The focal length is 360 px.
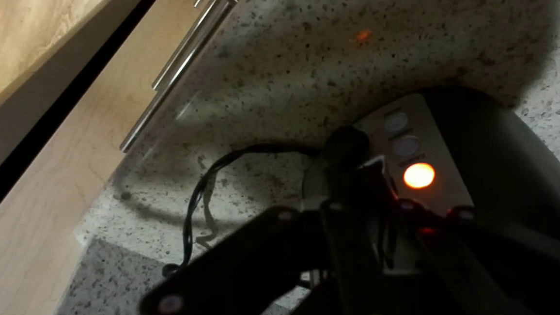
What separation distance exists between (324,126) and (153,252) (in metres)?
0.22

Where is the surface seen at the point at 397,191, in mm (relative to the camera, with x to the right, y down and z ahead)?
(58, 17, 175)

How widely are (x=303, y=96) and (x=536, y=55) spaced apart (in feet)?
0.48

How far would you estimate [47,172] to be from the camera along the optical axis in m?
0.37

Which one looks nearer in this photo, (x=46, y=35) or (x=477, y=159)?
(x=477, y=159)

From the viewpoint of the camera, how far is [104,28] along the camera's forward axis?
631 millimetres

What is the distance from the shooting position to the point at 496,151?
0.560ft

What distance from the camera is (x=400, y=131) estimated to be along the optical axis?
19.3 centimetres

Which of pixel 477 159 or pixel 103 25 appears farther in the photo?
pixel 103 25

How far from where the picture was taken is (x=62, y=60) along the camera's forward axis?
529 millimetres

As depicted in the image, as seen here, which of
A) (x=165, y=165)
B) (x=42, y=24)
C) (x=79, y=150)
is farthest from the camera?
(x=42, y=24)

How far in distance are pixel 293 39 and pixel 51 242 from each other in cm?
29.1

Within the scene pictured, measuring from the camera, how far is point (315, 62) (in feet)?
0.72

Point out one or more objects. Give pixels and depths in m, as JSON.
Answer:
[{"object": "dark knob", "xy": [345, 144], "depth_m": 0.205}]

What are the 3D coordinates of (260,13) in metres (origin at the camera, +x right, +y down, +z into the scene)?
(-0.011, -0.082, 0.201)

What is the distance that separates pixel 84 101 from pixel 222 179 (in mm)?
269

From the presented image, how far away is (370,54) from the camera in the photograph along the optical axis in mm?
216

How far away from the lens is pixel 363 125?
0.705ft
